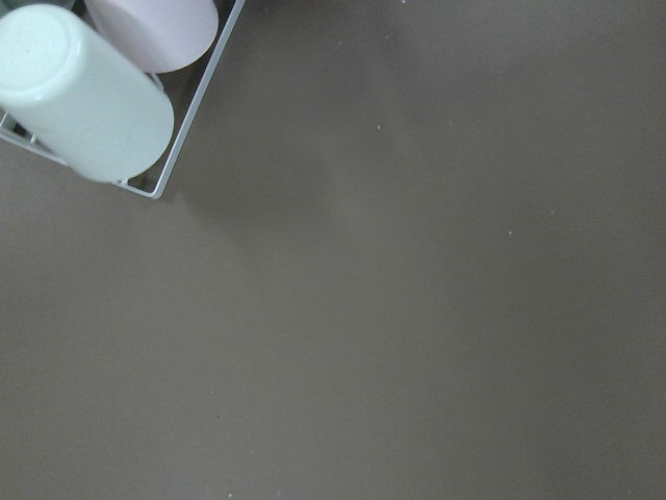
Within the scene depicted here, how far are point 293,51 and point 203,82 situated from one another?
3.06 inches

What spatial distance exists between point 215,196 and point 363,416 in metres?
0.211

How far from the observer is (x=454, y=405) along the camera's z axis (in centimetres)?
38.8

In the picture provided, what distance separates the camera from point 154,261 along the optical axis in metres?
0.383

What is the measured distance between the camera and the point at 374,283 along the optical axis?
0.389 metres

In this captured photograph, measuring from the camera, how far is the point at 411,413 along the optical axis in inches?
15.20

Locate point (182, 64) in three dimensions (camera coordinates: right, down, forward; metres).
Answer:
(-0.095, -0.118, 0.303)

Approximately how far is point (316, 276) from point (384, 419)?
0.411 ft

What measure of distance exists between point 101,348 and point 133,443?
0.255 ft

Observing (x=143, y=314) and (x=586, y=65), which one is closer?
(x=143, y=314)

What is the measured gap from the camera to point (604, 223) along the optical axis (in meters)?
0.400

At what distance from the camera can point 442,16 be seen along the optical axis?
1.321ft

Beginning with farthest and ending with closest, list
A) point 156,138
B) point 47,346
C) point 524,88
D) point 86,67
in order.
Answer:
point 524,88, point 47,346, point 156,138, point 86,67

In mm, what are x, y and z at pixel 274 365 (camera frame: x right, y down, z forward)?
(-47, 89, 383)

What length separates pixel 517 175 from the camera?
0.399 metres

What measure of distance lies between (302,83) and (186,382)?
0.256 metres

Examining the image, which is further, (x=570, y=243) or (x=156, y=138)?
(x=570, y=243)

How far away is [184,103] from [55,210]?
0.434 ft

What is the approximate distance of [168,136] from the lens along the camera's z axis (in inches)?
11.88

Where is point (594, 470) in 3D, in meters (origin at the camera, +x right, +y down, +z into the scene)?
(0.212, 0.176, 0.391)

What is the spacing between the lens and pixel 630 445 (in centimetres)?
39.3

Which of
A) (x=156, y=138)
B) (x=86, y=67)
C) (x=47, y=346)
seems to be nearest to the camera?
(x=86, y=67)

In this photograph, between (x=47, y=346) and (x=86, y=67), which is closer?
(x=86, y=67)
